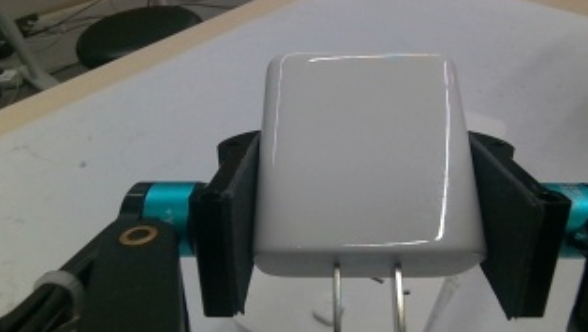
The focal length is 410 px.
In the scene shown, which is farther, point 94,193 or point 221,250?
point 94,193

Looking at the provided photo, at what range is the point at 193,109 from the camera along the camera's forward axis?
0.372 meters

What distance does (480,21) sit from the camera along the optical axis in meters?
0.459

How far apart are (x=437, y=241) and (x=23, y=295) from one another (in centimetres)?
26.2

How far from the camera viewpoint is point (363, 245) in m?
0.079

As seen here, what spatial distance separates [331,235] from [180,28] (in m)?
1.001

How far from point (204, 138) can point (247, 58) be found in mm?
130

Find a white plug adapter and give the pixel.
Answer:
(359, 163)

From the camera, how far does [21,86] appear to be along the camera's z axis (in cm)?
161.9

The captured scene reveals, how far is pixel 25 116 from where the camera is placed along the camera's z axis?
0.385 meters

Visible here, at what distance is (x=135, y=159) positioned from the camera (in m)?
0.330

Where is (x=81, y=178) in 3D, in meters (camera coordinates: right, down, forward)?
(-0.161, 0.009, 0.320)

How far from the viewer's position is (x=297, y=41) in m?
0.450

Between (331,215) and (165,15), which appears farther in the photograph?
(165,15)

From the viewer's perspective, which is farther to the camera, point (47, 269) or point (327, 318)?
point (47, 269)

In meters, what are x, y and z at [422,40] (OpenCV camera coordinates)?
(0.142, -0.139, 0.434)

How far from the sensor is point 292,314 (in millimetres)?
195

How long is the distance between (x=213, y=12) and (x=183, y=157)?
1.897 meters
